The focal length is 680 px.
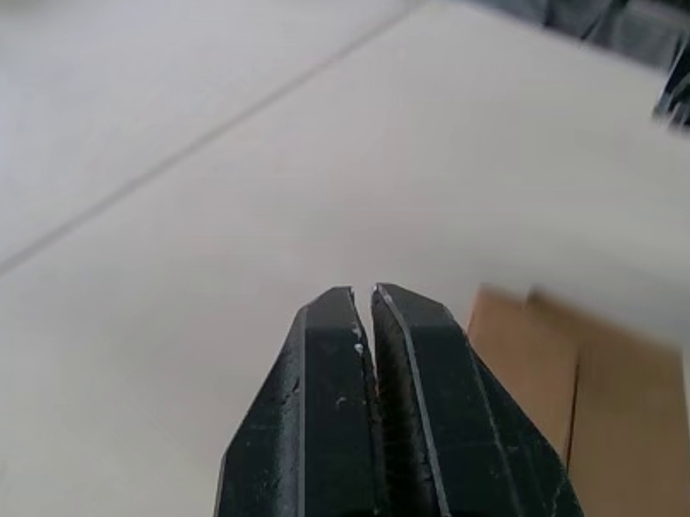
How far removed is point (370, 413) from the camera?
0.221 feet

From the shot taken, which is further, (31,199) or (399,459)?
(31,199)

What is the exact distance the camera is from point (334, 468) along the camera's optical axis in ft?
0.199

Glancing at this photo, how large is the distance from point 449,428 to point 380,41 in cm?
48.9

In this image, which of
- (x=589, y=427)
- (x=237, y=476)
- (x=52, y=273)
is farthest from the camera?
(x=52, y=273)

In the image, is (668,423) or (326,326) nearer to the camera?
(326,326)

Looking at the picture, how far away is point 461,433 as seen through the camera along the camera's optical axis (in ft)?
0.210

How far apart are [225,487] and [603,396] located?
0.541 ft

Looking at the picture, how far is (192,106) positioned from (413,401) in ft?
1.195

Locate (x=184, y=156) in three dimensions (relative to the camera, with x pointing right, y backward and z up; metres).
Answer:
(-0.089, -0.365, 0.056)

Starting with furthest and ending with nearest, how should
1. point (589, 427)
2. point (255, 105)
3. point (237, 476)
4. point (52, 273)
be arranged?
point (255, 105) → point (52, 273) → point (589, 427) → point (237, 476)

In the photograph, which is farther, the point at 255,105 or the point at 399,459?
the point at 255,105

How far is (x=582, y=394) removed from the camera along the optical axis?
7.91 inches

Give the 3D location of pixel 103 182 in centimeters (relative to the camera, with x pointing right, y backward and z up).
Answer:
(-12.2, -33.2, 3.9)

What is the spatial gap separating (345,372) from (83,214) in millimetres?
272

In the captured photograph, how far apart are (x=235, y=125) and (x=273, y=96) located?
0.149ft

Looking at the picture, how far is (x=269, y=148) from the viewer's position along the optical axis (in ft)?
1.278

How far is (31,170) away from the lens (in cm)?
32.5

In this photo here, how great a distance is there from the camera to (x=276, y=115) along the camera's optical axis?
0.416 m

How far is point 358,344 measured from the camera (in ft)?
0.250

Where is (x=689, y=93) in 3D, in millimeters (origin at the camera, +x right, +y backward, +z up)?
(90, -183, 44)

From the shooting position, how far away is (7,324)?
254mm

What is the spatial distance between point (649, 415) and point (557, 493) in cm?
15.6
